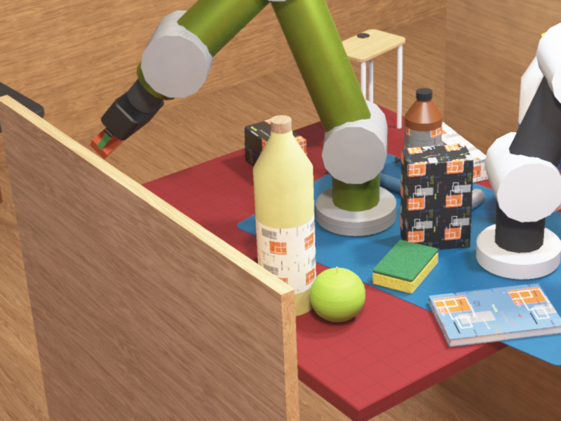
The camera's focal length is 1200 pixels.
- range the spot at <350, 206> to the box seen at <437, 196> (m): 0.17
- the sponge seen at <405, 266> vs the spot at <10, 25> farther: spot at <10, 25>
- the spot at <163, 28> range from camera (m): 1.90
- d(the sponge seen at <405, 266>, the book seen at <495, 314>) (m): 0.18
